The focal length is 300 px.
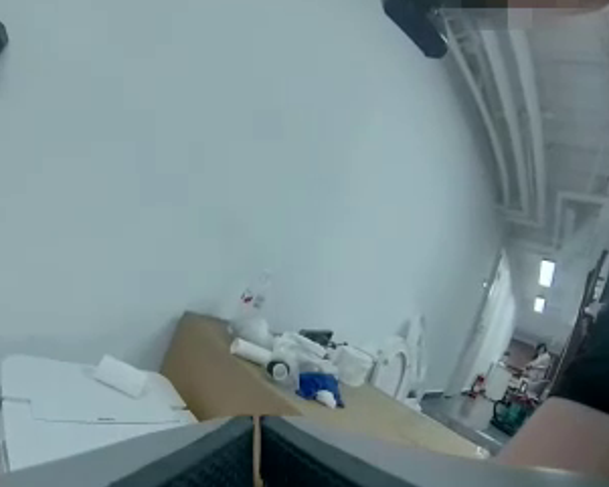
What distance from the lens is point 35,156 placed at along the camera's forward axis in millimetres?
526

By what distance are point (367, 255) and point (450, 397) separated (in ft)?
10.987

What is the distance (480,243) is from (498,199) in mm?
522

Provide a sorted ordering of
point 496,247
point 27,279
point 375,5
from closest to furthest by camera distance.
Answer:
1. point 27,279
2. point 375,5
3. point 496,247

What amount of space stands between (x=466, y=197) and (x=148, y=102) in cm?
239.2

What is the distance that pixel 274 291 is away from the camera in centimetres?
112.3

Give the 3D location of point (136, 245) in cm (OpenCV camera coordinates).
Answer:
(-44.4, 0.0, 73.7)

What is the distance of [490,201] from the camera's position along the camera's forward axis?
9.611 feet

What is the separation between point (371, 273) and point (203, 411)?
1130mm

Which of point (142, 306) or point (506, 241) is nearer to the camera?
point (142, 306)

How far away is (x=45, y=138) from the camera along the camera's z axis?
53.5cm

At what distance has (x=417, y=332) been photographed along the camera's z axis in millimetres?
1901

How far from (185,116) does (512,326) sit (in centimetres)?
602.1

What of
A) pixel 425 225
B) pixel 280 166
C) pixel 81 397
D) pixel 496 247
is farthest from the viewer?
pixel 496 247

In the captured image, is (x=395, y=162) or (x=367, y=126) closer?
(x=367, y=126)

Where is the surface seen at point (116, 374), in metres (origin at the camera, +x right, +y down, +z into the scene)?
(-0.381, 0.270, 0.518)

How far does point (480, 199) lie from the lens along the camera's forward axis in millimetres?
2668

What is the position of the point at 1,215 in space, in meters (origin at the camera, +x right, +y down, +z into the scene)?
(-0.670, -0.081, 0.488)

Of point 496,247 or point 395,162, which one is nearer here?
point 395,162

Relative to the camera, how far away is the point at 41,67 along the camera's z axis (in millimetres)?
494

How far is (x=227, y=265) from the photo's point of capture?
95.7 cm

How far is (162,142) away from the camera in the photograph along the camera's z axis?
741mm

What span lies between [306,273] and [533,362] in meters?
5.344
